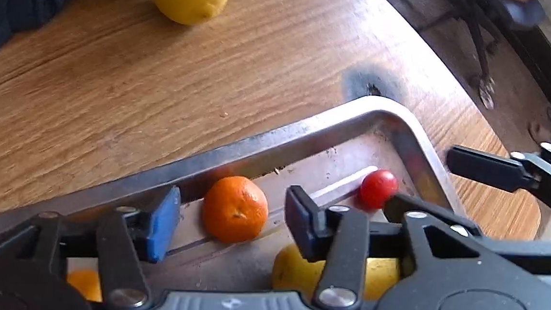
If a caption for this image read 'the small orange @ (235, 209) is on the right, the red cherry tomato @ (377, 188) is on the left', would the caption contain an error?
Answer: yes
If the image were mistakenly rotated 180 degrees, which side of centre would the steel tray @ (417, 132) land on, left or right?
Answer: left
If the red cherry tomato @ (377, 188) and the small orange @ (235, 209) were both pushed leftward across the camera's view, which of the red cherry tomato @ (377, 188) or the small orange @ (235, 209) would be in the lead?
Answer: the small orange
Sliding the steel tray @ (417, 132) straight sideways out of the frame, which way is the longer trip, left or right?
Answer: left
